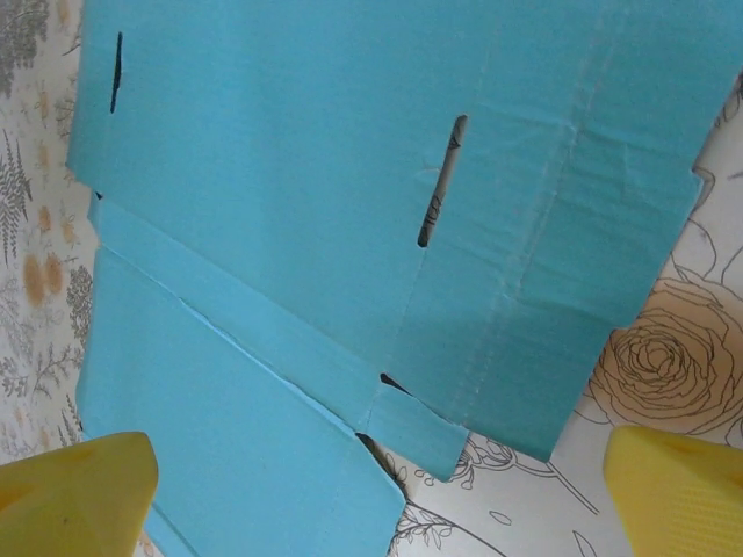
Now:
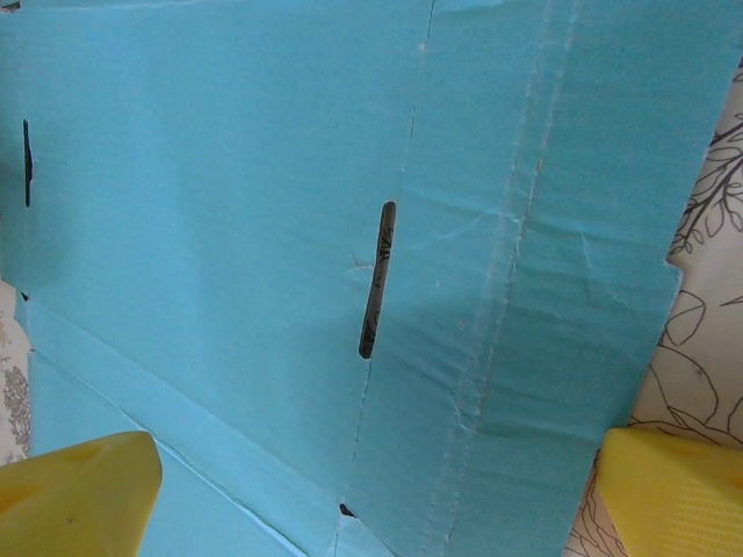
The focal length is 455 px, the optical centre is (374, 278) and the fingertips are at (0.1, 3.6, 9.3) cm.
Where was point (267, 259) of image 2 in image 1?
[341, 162]
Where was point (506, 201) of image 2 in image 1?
[567, 112]
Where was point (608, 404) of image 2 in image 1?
[629, 291]
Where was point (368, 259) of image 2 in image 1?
[437, 164]
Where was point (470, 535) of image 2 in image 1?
[498, 387]
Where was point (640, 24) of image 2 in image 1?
out of view
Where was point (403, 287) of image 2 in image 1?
[465, 185]
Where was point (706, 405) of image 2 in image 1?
[706, 262]
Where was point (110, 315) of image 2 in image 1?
[183, 212]
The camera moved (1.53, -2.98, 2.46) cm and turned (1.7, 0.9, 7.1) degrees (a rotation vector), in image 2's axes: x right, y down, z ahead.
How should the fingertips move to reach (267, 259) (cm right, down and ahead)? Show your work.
Same point in image 1: (341, 162)
Lens distortion: small
Corrected for the turn = (341, 162) rotated by (-1.7, -0.9, -7.1) degrees = (321, 181)
Shift in y = 181 - 259 = -78 px
Pixels from centre = 181 - 278 = -97 px
Depth = (focal length * move down - pixels from centre * move ahead) / shift = (455 * (-2.98) - (-97) * 2.46) / (-78) = (-1355.9 - (-238.62)) / (-78) = -1117.28 / (-78) = 14.3 cm
Right of the camera = (x - centre x) * depth / focal length = (267 - 374) * 14.3 / 455 = -3.4 cm
Down from the camera = (y - centre y) * depth / focal length = (259 - 278) * 14.3 / 455 = -0.6 cm
Offset = (right, down, depth) - fingertips = (-3.4, -0.6, 14.3) - (0.1, 3.6, 9.3) = (-3.5, -4.2, 5.0) cm
If I closed now, would that point be between the fingertips? no
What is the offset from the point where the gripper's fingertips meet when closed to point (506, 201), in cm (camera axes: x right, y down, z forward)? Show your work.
Same point in image 1: (567, 112)
Lens distortion: small
Corrected for the turn = (567, 112) rotated by (-1.7, -0.9, -7.1) degrees = (536, 106)
Shift in y = 106 - 201 = -95 px
Pixels from centre = 106 - 278 = -172 px
Depth = (focal length * move down - pixels from centre * move ahead) / shift = (455 * (-2.98) - (-172) * 2.46) / (-95) = (-1355.9 - (-423.12)) / (-95) = -932.78 / (-95) = 9.8 cm
Right of the camera = (x - centre x) * depth / focal length = (506 - 374) * 9.8 / 455 = 2.8 cm
Down from the camera = (y - centre y) * depth / focal length = (201 - 278) * 9.8 / 455 = -1.7 cm
Offset = (right, down, depth) - fingertips = (2.8, -1.7, 9.8) - (0.1, 3.6, 9.3) = (2.7, -5.3, 0.5) cm
If I closed now, would that point be between the fingertips? no
